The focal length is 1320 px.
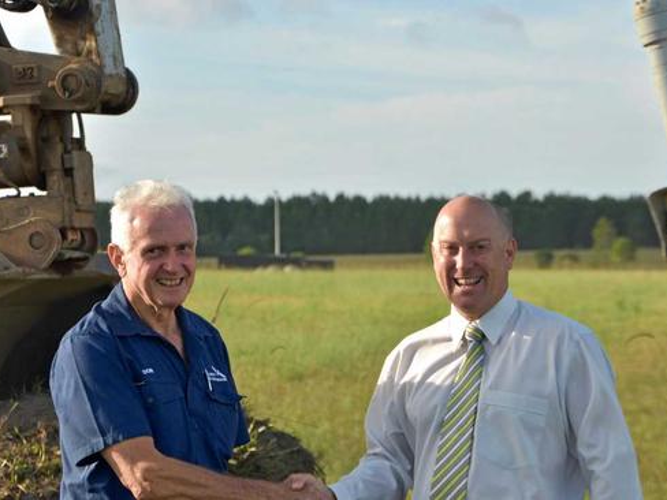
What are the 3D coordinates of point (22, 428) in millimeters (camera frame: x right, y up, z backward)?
(-1282, -736, -5467)

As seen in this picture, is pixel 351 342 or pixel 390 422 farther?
pixel 351 342

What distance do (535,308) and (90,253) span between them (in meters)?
3.44

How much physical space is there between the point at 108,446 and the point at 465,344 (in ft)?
3.09

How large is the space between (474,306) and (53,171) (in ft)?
11.1

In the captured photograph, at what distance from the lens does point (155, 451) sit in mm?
3015

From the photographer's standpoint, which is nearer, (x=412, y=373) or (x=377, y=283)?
(x=412, y=373)

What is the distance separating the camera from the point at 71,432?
302cm

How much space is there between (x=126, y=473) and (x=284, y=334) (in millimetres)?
17126

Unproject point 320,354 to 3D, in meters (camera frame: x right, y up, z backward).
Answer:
(-0.16, -1.31, -16.52)

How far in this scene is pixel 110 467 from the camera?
305 centimetres

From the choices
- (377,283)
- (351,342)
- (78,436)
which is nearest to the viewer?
(78,436)

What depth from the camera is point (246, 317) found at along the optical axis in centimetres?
2300

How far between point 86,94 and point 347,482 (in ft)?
10.5

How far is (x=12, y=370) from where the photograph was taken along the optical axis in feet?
20.7

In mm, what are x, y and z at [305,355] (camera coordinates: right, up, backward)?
(-345, -1304, -16232)

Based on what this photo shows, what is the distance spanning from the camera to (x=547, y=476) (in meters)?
3.19

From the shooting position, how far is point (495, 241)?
129 inches

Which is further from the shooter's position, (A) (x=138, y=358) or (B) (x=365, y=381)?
(B) (x=365, y=381)

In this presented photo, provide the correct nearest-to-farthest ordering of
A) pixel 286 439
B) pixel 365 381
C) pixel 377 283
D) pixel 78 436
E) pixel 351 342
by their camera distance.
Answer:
pixel 78 436
pixel 286 439
pixel 365 381
pixel 351 342
pixel 377 283

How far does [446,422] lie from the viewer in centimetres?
330

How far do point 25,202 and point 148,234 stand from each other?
320cm

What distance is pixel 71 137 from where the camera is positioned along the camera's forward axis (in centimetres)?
631
